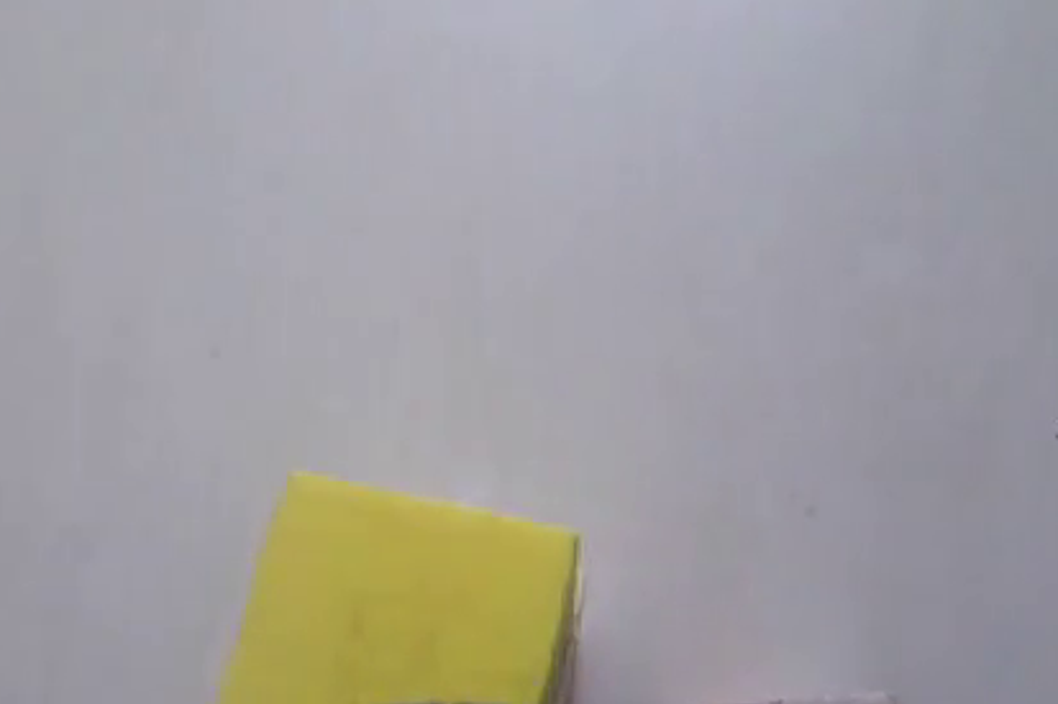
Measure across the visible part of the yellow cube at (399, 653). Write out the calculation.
Actual span ≈ 6.0 cm
Endpoints: (244, 618), (553, 689)
Apparent span = sqrt((553 - 244)^2 + (689 - 618)^2) = 317 px
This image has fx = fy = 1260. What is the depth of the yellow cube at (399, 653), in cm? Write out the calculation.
Distance from the camera = focal length * actual span / apparent span = 1260 * 6.0 / 317 = 23.8 cm
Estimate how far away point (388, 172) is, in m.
0.43
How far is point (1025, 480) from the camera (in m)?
0.39
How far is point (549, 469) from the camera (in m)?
0.40
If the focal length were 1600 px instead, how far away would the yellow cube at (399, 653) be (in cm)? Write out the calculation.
Distance from the camera = focal length * actual span / apparent span = 1600 * 6.0 / 317 = 30.3 cm
